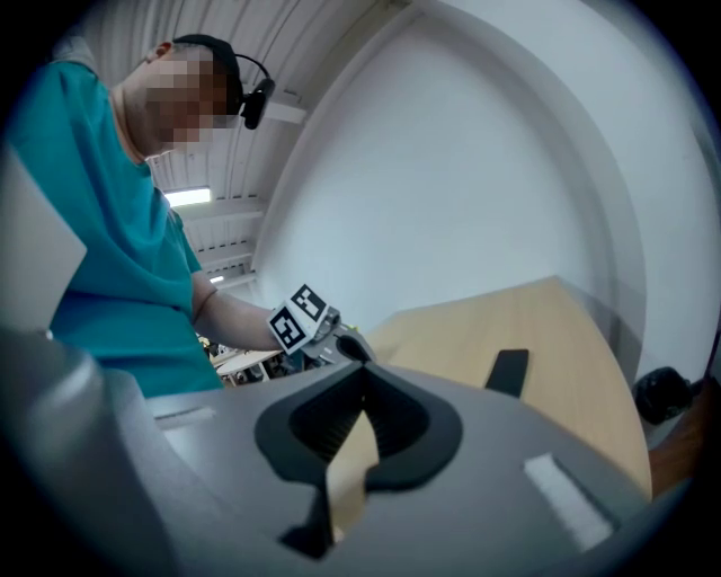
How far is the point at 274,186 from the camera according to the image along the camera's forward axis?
6.264 ft

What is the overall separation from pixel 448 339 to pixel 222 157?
2.623m

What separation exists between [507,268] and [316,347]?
0.894 metres

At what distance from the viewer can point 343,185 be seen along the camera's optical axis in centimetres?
123.2

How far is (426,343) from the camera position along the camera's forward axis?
586mm

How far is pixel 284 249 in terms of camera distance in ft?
7.689

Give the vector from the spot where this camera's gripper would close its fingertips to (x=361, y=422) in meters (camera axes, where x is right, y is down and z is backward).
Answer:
(0.006, 0.251, -0.209)

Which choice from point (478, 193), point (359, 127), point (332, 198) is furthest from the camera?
point (332, 198)

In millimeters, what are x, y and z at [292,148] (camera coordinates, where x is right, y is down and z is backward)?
(-704, -1392, -1394)

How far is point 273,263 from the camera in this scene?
2.878 meters

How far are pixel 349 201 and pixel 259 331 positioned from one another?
1204mm

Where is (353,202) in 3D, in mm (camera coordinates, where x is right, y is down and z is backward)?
(-62, -625, -1219)

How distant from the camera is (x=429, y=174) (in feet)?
2.586

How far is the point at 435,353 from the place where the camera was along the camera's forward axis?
489 mm

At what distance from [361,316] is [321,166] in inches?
55.73

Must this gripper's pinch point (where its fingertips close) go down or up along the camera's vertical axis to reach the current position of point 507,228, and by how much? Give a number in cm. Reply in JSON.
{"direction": "up", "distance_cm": 31.1}

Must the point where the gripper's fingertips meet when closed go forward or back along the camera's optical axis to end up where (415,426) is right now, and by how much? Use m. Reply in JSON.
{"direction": "back", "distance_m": 0.047}

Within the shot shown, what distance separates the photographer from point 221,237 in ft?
9.485

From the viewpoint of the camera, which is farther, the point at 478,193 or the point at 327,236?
the point at 327,236

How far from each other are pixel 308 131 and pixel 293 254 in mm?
1452

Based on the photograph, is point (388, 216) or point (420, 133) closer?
point (420, 133)

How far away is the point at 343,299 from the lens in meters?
1.669

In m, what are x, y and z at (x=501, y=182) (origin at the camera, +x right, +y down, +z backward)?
(0.633, -0.462, -0.567)

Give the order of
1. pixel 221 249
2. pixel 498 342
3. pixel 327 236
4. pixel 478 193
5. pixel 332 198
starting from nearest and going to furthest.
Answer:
pixel 498 342
pixel 478 193
pixel 332 198
pixel 327 236
pixel 221 249

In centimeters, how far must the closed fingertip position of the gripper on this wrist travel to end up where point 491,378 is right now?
35.1

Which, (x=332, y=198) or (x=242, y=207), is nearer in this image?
(x=332, y=198)

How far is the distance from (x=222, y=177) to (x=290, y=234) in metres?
1.214
